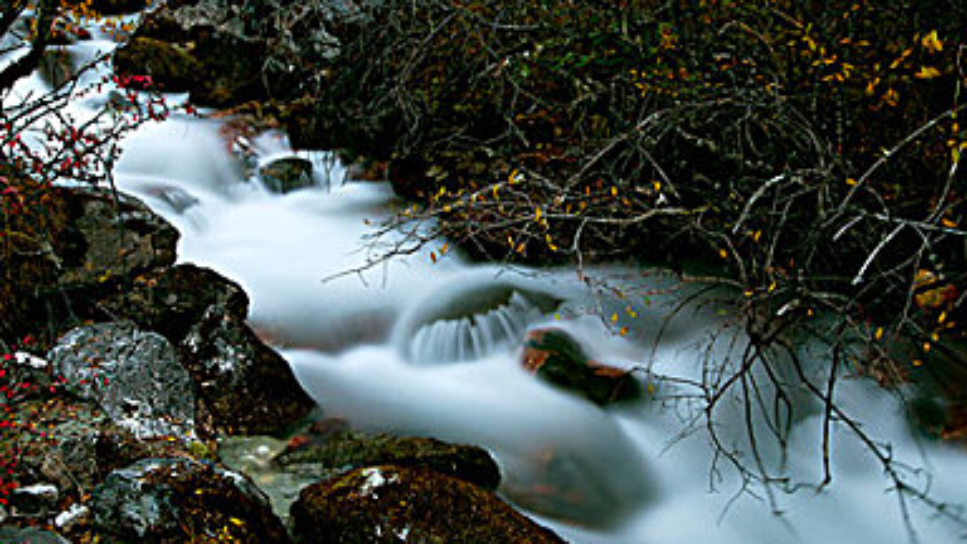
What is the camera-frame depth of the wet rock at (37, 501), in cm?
396.9
